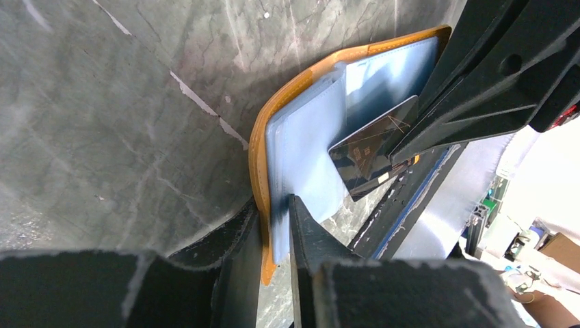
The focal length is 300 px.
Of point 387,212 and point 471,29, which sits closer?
point 471,29

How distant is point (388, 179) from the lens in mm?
201

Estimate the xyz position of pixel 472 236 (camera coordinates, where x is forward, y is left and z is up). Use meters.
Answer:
(0.834, -0.522, -0.202)

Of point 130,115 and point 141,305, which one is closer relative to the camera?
point 141,305

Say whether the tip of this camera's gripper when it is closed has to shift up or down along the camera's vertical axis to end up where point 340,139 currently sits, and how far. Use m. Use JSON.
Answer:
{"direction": "up", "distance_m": 0.032}

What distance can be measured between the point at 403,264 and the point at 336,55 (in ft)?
0.433

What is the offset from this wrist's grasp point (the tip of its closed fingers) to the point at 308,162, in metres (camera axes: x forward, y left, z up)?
(0.000, -0.016, 0.019)

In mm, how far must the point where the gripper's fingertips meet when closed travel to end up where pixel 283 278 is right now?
91

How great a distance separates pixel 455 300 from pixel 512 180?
2.555 ft

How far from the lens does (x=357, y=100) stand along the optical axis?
0.161 m

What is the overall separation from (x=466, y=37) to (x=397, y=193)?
0.581 ft

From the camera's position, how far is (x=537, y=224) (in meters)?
2.012

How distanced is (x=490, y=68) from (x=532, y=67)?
2.7 cm

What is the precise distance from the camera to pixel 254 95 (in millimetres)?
128

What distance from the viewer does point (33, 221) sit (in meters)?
0.091

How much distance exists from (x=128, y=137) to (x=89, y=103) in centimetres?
1.6

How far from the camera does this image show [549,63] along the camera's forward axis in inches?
5.38

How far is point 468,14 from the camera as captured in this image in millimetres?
142

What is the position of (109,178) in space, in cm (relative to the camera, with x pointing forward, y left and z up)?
(10.2, 6.2, -0.4)

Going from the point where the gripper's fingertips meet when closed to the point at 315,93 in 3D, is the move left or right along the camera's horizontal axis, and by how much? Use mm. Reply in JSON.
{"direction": "right", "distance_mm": 18}

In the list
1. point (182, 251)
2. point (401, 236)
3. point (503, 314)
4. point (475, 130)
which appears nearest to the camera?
point (503, 314)

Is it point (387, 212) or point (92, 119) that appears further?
point (387, 212)

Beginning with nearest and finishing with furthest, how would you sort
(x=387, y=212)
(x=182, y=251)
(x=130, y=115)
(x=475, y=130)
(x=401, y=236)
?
(x=182, y=251) → (x=130, y=115) → (x=475, y=130) → (x=387, y=212) → (x=401, y=236)

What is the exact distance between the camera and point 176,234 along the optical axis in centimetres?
13.1

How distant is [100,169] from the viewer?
9.8 centimetres

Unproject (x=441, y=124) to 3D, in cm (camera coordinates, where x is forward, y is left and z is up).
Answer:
(16.5, -8.6, 2.4)

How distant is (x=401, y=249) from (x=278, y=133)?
0.322 m
